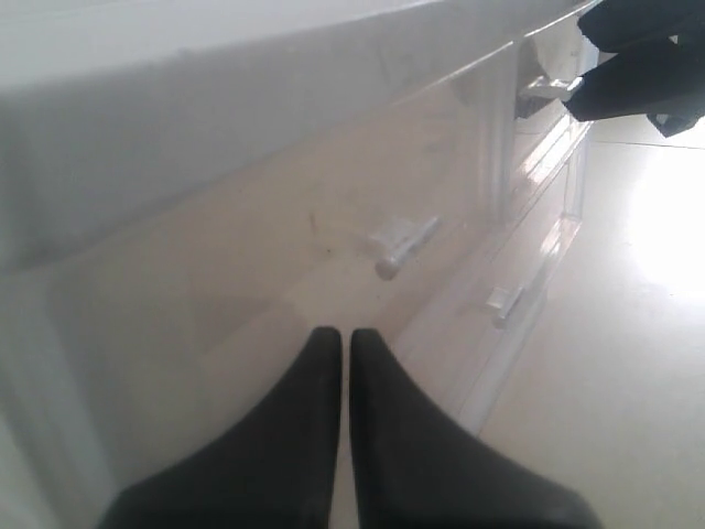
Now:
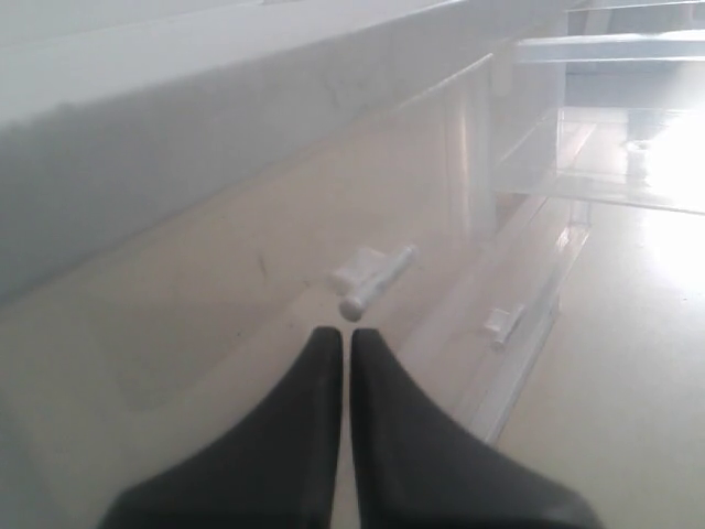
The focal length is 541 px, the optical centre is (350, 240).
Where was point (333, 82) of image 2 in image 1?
[384, 54]
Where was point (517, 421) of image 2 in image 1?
[507, 403]
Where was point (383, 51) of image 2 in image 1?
[426, 29]
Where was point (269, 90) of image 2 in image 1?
[334, 56]
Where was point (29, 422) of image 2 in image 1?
[118, 340]
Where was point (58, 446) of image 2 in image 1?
[139, 366]
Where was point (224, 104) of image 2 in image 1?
[299, 65]
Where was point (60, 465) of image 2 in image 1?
[138, 383]
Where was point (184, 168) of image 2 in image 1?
[266, 119]
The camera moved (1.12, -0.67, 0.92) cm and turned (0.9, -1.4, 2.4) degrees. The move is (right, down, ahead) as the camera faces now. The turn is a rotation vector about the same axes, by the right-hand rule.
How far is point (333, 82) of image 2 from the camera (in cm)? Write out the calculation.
Same point in image 1: (384, 54)
Lens distortion: small
Corrected for the turn = (384, 54) rotated by (-0.9, 1.4, -2.4) degrees = (389, 62)
Disparity in x = 389 − 333 = 56 px
Pixels from centre = 389 − 350 = 39 px
Depth = (focal length × move right − pixels from centre × move ahead) / disparity = (541 × 1.12 − 39 × 0.92) / 56 = (605.92 − 35.88) / 56 = 570.04 / 56 = 10.2 cm
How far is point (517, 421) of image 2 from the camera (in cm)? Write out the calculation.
Same point in image 1: (507, 403)
Lens distortion: small
Corrected for the turn = (507, 403) rotated by (-0.9, 1.4, -2.4) degrees = (529, 406)
Disparity in y = 406 − 421 = -15 px
Pixels from centre = 406 − 240 = 166 px
Depth = (focal length × move down − pixels from centre × move ahead) / disparity = (541 × (-0.67) − 166 × 0.92) / (-15) = (-362.47 − 152.72) / (-15) = -515.19 / (-15) = 34.3 cm
